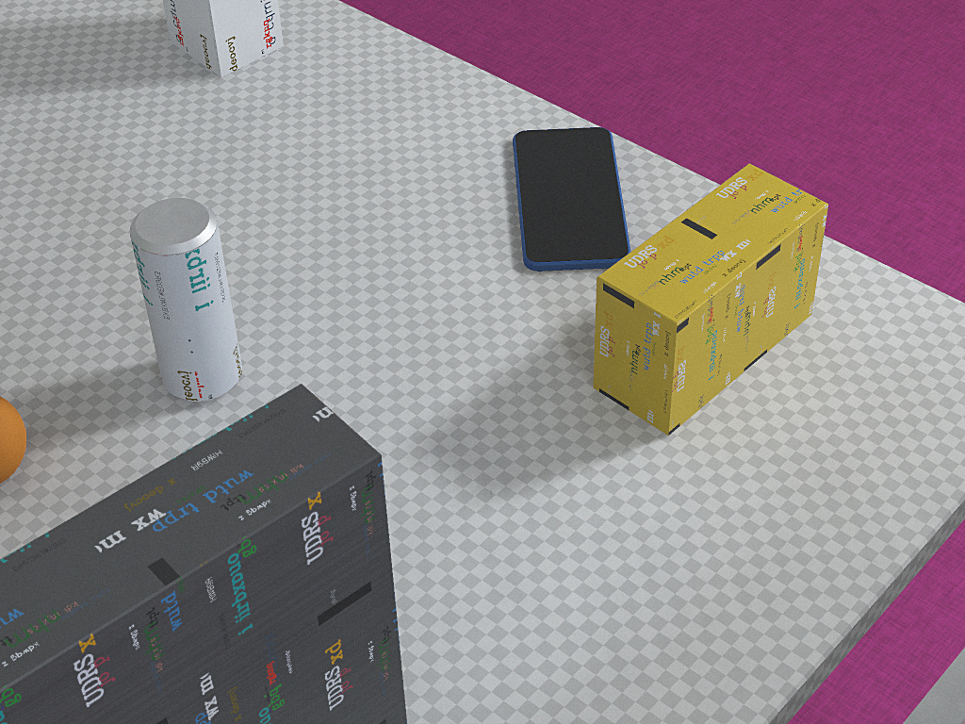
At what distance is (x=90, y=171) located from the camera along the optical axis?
1288 mm

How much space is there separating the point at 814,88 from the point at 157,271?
211.6 cm

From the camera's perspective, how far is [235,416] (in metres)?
1.099

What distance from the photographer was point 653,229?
48.15 inches

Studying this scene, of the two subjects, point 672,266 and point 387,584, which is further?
point 672,266

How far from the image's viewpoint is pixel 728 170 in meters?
2.792

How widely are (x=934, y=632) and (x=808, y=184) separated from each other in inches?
35.34

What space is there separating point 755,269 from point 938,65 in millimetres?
2092

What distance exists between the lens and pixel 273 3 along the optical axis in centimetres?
136.8

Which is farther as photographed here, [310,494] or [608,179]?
[608,179]

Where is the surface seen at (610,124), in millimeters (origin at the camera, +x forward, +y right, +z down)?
(2889, 217, -404)

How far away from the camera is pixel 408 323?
115.8 centimetres

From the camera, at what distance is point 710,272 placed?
3.414ft

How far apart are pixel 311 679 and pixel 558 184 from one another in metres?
0.588

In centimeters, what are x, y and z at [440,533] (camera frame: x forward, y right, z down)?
(102.5, -2.5, 10.3)

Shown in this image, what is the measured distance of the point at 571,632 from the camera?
97.0 centimetres

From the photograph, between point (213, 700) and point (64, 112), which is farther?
point (64, 112)

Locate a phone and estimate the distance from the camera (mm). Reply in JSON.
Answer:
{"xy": [569, 199], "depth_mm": 1237}
